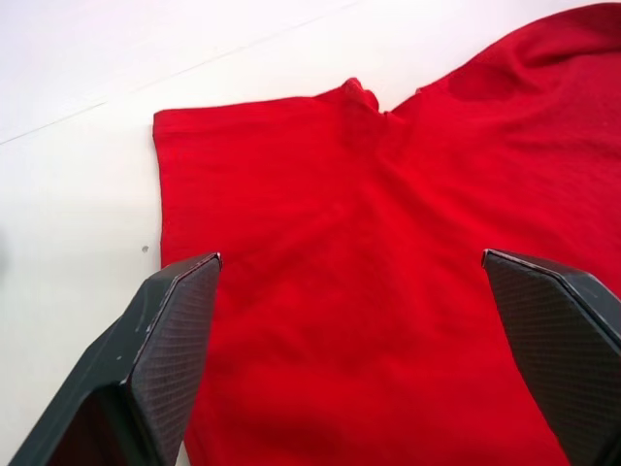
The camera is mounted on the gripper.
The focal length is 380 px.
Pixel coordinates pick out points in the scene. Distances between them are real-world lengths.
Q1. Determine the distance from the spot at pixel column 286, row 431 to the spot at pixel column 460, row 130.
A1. Somewhere around 7.1 in.

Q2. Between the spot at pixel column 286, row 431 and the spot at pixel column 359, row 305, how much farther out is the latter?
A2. Depth difference is 1.2 in.

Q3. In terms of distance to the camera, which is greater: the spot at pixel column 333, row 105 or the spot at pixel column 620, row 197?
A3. That's the spot at pixel column 333, row 105.

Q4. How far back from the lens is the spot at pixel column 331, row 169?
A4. Close to 8.1 in.

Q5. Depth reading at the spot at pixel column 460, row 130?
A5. 8.5 in, roughly.

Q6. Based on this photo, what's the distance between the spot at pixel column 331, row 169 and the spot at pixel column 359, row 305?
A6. It comes to 3.2 in.

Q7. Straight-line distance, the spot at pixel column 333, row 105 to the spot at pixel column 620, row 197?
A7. ~6.3 in

